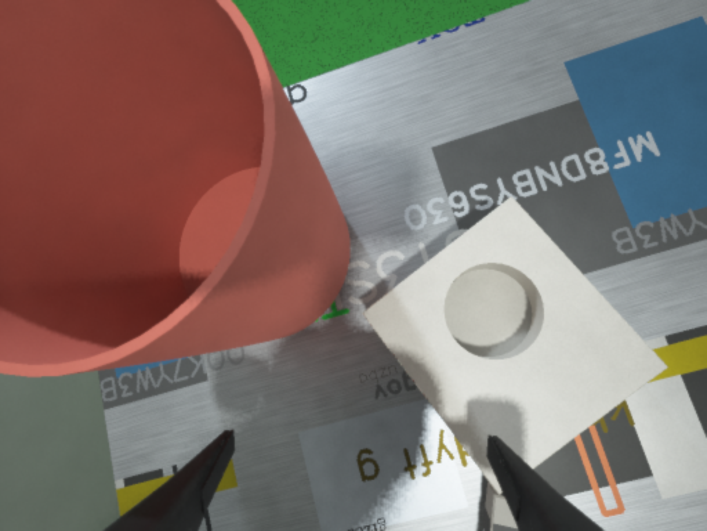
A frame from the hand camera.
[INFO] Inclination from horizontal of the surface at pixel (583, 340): 0°
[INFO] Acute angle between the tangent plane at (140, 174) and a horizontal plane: 88°
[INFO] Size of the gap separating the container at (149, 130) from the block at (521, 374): 1.8 centimeters
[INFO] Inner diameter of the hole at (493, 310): 4.0 centimeters
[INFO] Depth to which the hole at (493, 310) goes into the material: 1.9 centimeters
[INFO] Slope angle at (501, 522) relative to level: 0°
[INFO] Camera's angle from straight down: 12°
